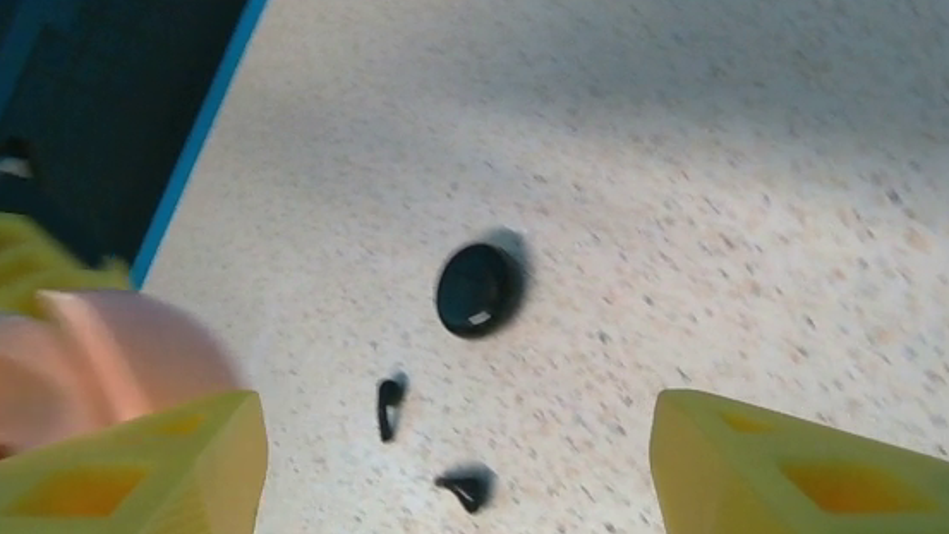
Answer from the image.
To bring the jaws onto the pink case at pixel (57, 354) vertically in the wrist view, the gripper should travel 5 mm up.
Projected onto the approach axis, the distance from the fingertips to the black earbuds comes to 206 mm.
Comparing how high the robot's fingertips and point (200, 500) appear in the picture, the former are higher.
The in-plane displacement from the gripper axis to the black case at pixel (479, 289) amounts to 14 mm right and 123 mm down.
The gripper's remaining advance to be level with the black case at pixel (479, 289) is 201 mm.
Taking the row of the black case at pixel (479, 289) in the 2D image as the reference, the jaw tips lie below it.
